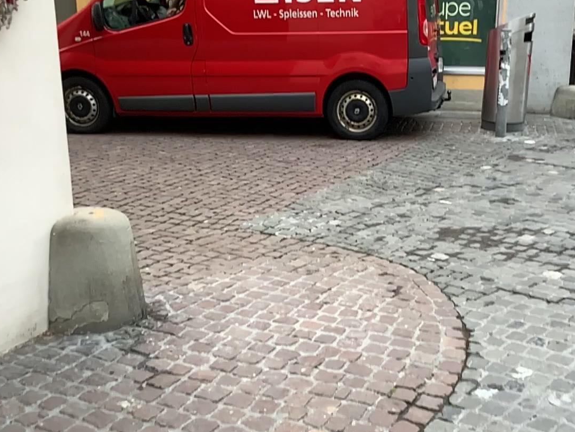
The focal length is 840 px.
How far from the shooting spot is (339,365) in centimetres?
338

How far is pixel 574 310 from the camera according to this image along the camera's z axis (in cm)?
392

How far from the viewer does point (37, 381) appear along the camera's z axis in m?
3.29

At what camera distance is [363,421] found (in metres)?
2.96

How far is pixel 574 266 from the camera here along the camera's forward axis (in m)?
4.56

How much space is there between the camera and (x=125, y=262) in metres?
3.75

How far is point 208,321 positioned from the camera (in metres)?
3.82

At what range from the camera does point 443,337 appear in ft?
12.0

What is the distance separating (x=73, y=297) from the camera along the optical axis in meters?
3.71
